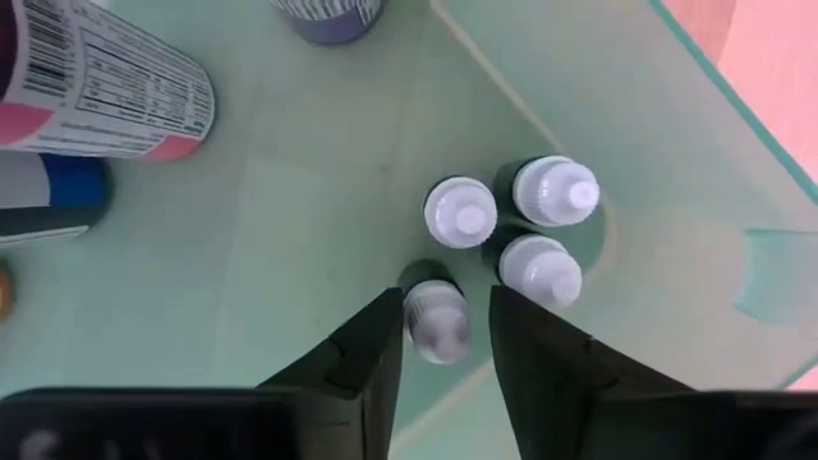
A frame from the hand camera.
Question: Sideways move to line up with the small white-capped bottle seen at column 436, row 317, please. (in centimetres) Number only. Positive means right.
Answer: -0.4

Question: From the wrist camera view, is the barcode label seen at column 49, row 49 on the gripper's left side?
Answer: Yes

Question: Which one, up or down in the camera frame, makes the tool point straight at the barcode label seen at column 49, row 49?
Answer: up

